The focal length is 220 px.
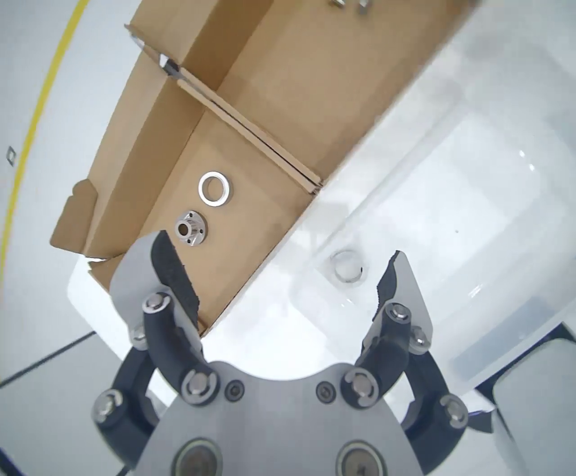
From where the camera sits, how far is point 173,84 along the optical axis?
25.5 cm

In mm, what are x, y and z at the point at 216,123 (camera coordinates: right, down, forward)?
(-93, -168, 304)

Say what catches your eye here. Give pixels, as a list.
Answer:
- ring (347,267)
- clear tray (472,180)

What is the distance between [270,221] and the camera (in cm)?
30.8

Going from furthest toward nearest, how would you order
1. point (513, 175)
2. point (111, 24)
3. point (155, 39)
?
point (111, 24), point (155, 39), point (513, 175)

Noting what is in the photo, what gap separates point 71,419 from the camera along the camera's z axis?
470 millimetres

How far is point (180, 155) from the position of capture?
0.328 metres

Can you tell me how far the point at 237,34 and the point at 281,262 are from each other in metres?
0.303

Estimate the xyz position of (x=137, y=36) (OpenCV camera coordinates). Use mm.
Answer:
(-167, -237, 227)

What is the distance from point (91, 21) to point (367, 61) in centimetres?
178.1

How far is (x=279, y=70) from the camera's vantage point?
0.270m

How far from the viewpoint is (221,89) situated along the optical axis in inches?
11.55

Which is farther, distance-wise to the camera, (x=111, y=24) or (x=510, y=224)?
(x=111, y=24)

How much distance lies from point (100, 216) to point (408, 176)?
439mm

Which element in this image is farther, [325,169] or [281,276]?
[281,276]

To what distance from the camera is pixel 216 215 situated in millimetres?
329

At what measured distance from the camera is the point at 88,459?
16.91 inches

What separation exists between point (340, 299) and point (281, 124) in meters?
0.251
